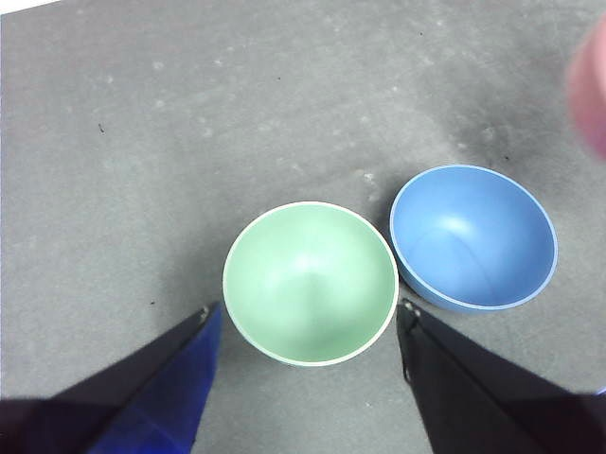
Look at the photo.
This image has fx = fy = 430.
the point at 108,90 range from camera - 0.580 m
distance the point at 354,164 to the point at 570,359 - 0.303 m
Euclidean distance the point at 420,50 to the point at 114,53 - 0.442 m
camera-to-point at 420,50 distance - 0.632 m
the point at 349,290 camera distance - 0.425 m
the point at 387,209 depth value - 0.494 m
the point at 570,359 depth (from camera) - 0.410 m
